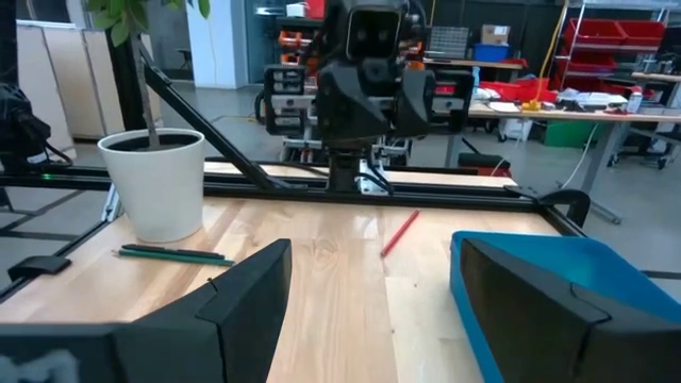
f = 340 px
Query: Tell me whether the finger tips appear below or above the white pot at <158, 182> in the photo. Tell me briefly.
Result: The finger tips appear below the white pot at <158, 182> in the photo.
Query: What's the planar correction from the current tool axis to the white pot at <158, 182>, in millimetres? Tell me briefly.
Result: It's 247 millimetres left and 85 millimetres down.
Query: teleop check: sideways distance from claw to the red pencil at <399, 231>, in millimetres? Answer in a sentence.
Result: The horizontal offset in the image from the tool tip to the red pencil at <399, 231> is 79 millimetres right.
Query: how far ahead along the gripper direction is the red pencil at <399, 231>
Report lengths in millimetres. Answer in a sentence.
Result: Along where the gripper points, the separation between its tips and the red pencil at <399, 231> is 388 millimetres.
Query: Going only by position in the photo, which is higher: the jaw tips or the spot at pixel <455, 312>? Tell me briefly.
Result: The jaw tips are higher in the photo.
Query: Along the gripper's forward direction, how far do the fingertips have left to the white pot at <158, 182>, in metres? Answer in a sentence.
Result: Projected onto the approach axis, the distance from the fingertips to the white pot at <158, 182> comes to 0.318 metres.
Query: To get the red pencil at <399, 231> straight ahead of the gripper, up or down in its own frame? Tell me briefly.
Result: Move the gripper down.
